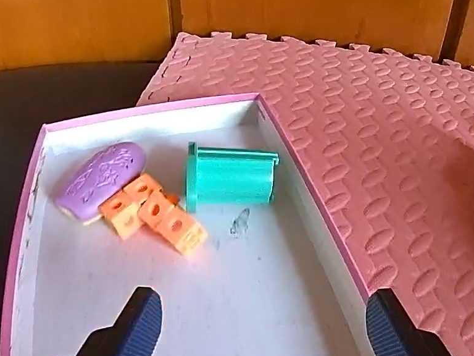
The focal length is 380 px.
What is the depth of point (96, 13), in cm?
45.8
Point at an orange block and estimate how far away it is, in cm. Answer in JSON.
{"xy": [119, 211], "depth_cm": 22.1}
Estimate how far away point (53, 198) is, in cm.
24.9
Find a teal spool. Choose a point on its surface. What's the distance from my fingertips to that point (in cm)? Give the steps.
Where the fingertips would meet: pixel (262, 291), depth ≈ 13.1 cm
Teal spool: pixel (219, 175), depth ≈ 23.6 cm
Ahead = object depth − fingertip depth = 23.6 − 13.1 = 10.5 cm
Right of the fingertips ≈ -2.7 cm
Down from the fingertips ≈ -4.6 cm
Straight-line distance = √(ahead² + right² + down²) = √(10.5² + (-2.7)² + (-4.6)²) = 11.8 cm
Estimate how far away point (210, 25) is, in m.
0.469
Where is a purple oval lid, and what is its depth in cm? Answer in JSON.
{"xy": [116, 164], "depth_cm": 24.2}
